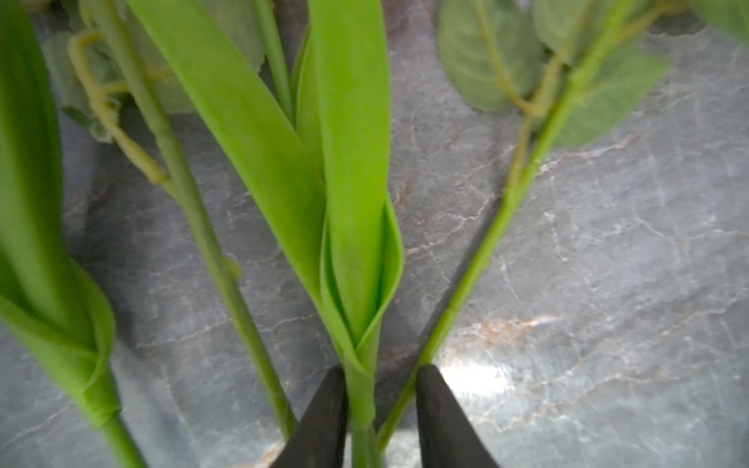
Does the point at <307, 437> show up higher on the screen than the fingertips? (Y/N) N
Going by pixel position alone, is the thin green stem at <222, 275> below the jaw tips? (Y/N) N
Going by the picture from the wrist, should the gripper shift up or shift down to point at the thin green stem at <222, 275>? Up
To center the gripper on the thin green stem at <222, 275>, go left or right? Left
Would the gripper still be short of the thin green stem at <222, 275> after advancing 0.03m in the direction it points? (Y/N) N
